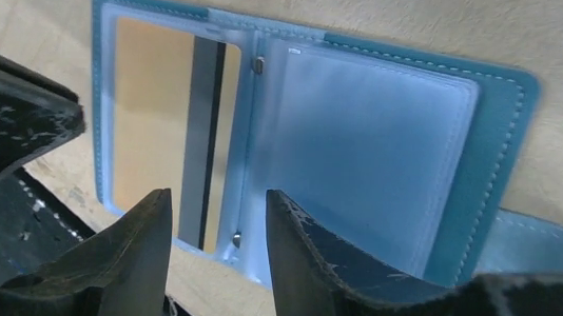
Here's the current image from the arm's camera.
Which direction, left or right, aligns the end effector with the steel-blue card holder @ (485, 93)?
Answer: Looks like right.
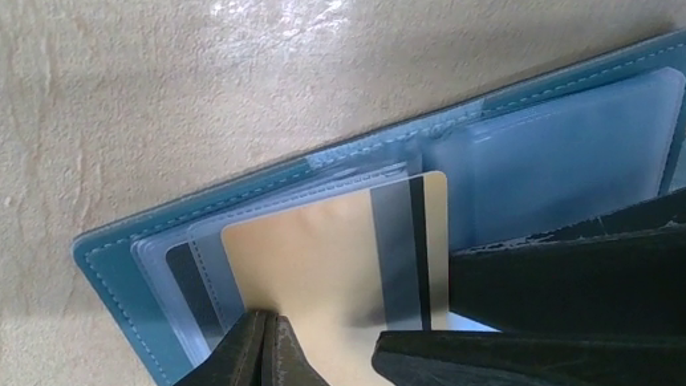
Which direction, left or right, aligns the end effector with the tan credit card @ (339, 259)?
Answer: Looks like right.
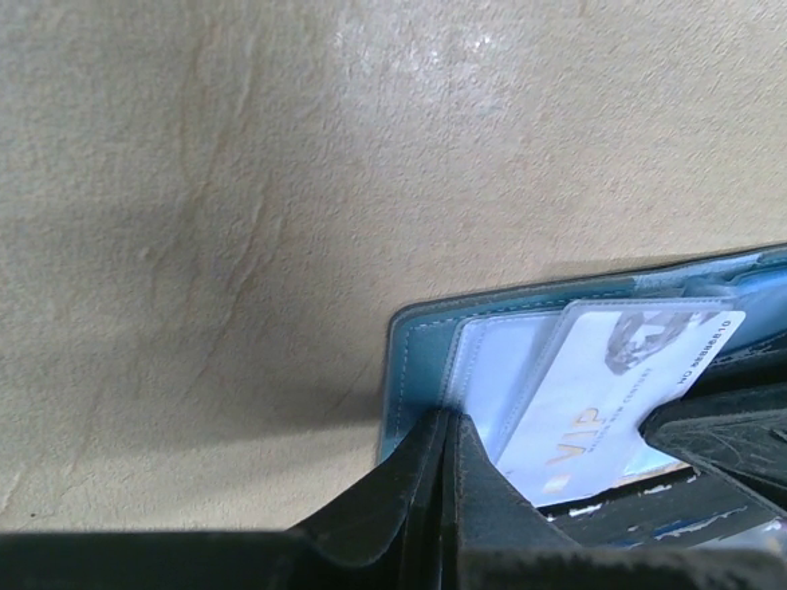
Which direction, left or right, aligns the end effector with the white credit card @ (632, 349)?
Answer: Looks like right.
